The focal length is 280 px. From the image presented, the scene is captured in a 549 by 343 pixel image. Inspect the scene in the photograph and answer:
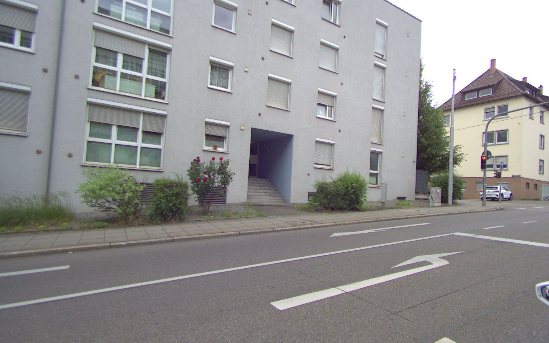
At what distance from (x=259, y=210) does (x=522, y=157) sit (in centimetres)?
3476

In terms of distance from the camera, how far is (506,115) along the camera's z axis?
106 ft

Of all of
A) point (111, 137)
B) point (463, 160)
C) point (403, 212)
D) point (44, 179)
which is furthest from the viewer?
point (463, 160)

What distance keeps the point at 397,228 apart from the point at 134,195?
8466mm

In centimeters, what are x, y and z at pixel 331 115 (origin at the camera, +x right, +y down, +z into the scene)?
(324, -330, 1661)

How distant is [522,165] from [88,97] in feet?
133

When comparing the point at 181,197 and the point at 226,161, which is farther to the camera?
the point at 226,161

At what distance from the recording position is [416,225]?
31.3ft

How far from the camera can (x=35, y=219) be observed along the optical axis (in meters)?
8.14

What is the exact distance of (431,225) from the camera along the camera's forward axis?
9.41m

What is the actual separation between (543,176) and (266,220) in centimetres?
4169

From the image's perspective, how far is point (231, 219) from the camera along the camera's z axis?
32.5ft

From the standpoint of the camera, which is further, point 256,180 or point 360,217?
point 256,180

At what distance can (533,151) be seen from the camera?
33.2 m

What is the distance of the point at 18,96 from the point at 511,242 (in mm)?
15110

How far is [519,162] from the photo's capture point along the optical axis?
31091 millimetres

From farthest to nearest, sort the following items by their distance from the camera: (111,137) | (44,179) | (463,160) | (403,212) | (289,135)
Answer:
(463,160)
(289,135)
(403,212)
(111,137)
(44,179)

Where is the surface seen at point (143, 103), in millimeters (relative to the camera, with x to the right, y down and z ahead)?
(-5328, -2702, 11298)

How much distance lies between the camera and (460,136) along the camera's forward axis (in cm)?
3623

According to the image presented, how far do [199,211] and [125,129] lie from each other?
4.35 m

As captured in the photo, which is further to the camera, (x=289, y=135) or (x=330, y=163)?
(x=330, y=163)

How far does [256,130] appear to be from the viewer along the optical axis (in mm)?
14934

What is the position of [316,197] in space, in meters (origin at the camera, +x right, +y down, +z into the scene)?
(1.88, 1.08, 13.22)
